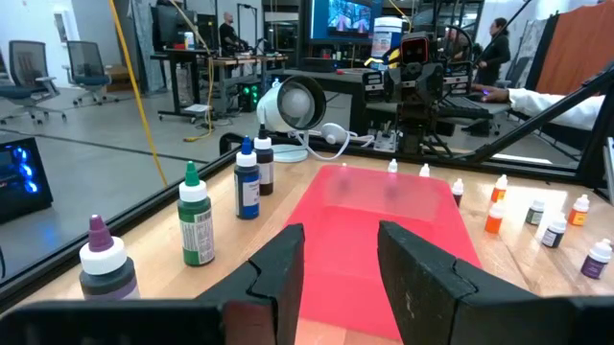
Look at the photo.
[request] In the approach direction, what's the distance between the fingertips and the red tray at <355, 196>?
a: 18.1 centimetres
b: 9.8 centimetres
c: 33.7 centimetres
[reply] c
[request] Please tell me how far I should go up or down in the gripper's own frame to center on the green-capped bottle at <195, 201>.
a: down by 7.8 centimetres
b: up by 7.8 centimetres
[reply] a
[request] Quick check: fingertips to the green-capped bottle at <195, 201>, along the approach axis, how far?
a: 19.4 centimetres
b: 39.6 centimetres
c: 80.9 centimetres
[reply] a
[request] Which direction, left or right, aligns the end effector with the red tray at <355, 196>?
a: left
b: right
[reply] b
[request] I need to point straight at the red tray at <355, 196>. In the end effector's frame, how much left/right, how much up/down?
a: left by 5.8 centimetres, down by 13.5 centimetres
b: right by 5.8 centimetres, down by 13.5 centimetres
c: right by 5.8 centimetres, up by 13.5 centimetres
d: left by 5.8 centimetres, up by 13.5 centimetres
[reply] b
